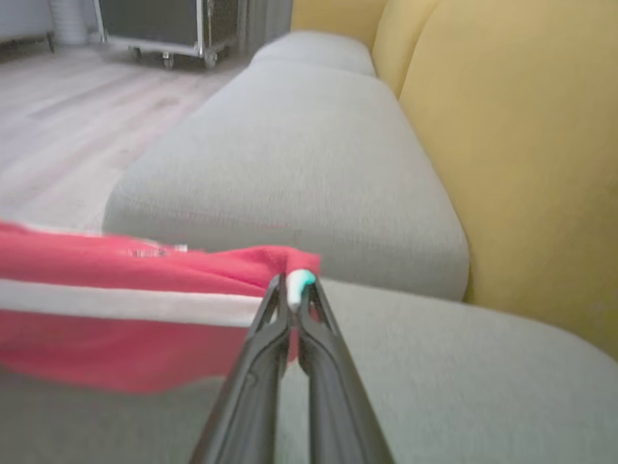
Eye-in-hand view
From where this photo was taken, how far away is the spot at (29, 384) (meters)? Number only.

0.172

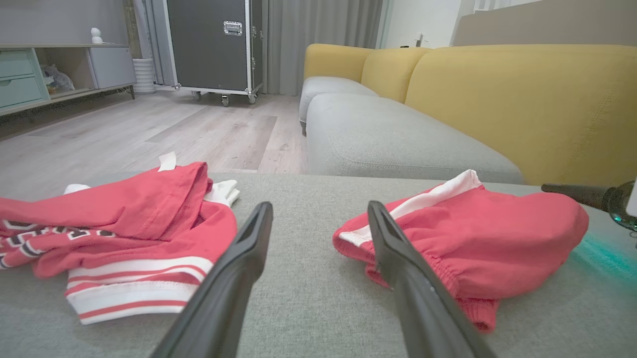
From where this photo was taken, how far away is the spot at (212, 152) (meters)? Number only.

1.396

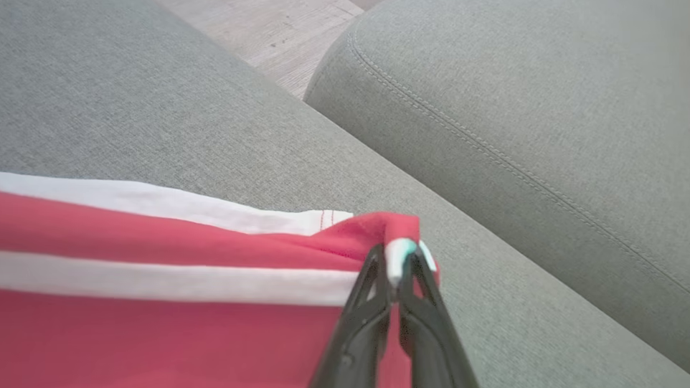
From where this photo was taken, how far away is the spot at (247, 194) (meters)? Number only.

0.200

